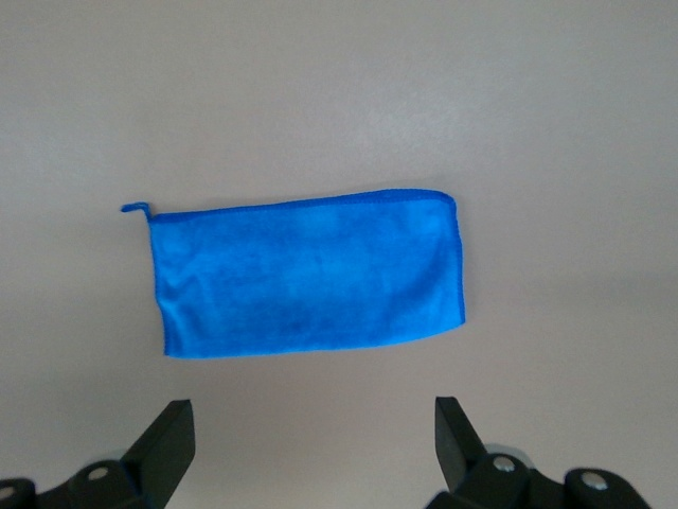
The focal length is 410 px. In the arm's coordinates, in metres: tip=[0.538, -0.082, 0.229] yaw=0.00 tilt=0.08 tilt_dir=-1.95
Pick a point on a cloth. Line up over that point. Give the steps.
Cloth: at (354, 270)
Where the gripper would land: (334, 274)
Error right in the image ≈ 0.018 m
Error up in the image ≈ 0.004 m
Image right, in the arm's axes = (cos(yaw), sin(yaw)) = (cos(0.00), sin(0.00)) = (1.000, 0.000)
Image up, in the arm's axes = (-sin(yaw), cos(yaw)) = (0.000, 1.000)
Move = error right * image right + error up * image up = 0.018 * (1.000, 0.000) + 0.004 * (0.000, 1.000) = (0.018, 0.004) m
Target = tip + move = (0.538, -0.082) + (0.018, 0.004) = (0.556, -0.078) m
Length of the move = sqrt(0.018^2 + 0.004^2) = 0.018 m
Lined up to begin with (within 0.02 m)? 0.018 < 0.02, so yes
